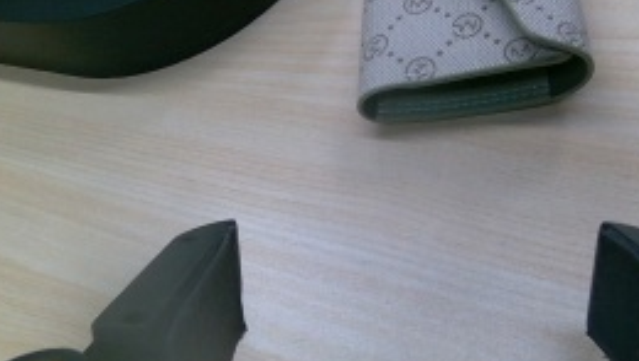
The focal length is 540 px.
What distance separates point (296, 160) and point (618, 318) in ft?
0.354

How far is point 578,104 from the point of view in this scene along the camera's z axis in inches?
5.87

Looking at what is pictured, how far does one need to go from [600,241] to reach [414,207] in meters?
0.064

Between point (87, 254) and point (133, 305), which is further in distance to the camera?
point (87, 254)

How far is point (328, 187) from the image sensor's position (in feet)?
0.531

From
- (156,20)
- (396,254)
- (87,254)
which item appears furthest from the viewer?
(156,20)

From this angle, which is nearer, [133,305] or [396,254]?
[133,305]

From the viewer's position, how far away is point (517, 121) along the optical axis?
0.500 ft

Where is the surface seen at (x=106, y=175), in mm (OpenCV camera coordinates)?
(-74, -1, 194)

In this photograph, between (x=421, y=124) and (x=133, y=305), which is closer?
(x=133, y=305)

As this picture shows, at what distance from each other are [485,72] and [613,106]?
39mm

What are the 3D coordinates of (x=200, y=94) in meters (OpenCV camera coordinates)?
(-0.042, -0.031, 0.201)

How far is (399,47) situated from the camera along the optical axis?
155mm

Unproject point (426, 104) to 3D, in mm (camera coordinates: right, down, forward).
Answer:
(32, -23, 159)

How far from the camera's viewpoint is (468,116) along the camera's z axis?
0.158 metres

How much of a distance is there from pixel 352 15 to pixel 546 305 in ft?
0.407

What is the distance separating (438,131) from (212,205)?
2.91 inches

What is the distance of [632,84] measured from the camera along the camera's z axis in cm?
14.7

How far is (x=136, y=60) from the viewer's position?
0.693 feet

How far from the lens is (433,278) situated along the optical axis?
13.6 cm

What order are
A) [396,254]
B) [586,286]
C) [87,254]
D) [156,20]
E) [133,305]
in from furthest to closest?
[156,20], [87,254], [396,254], [586,286], [133,305]

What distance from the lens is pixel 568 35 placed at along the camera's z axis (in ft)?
0.438

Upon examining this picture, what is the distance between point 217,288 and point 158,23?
139 millimetres
